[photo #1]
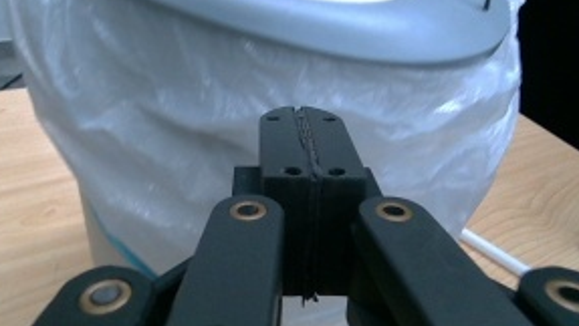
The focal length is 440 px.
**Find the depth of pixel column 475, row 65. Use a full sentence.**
The depth of pixel column 475, row 65 is 5.9 inches.

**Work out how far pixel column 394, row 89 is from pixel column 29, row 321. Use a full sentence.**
Pixel column 29, row 321 lies at a distance from pixel column 394, row 89 of about 11.4 inches.

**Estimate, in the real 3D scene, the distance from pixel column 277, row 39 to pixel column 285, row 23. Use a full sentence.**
The Euclidean distance from pixel column 277, row 39 to pixel column 285, row 23 measures 0.2 inches.

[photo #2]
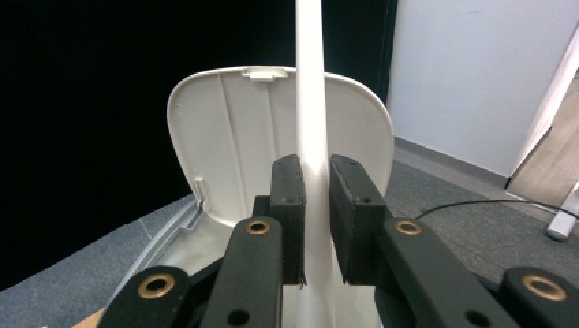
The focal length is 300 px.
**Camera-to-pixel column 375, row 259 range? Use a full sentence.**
Along the camera's viewing axis, pixel column 375, row 259 is 3.0 inches out.

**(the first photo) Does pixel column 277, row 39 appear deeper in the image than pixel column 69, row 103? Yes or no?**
No

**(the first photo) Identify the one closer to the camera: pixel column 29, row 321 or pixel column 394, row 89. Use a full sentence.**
Between pixel column 29, row 321 and pixel column 394, row 89, the one that comes first in depth is pixel column 394, row 89.

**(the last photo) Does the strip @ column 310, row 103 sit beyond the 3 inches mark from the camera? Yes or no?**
Yes

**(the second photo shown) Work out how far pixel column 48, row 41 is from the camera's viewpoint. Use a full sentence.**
The depth of pixel column 48, row 41 is 34.3 inches.

